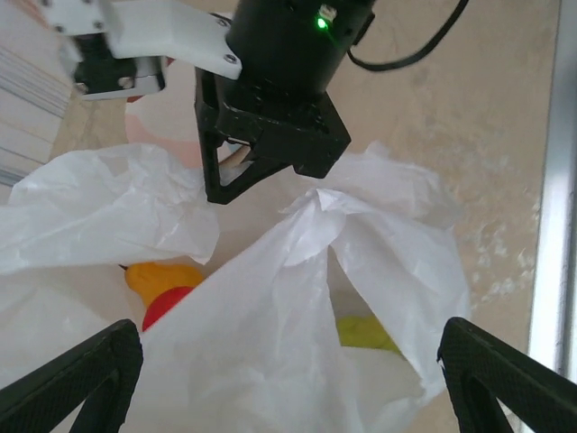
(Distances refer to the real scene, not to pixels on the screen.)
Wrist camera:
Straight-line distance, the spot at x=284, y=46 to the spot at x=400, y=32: 32.4 centimetres.
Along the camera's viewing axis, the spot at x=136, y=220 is 22.6 centimetres out.
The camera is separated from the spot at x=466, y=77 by 36.9 centimetres.
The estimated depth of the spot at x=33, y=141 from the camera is 57.1 centimetres.
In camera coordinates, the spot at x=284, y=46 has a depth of 15.3 centimetres.
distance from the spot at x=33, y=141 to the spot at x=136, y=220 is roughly 48.4 centimetres
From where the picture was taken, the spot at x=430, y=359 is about 17.0 centimetres away.
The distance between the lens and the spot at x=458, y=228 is 33.7 centimetres.
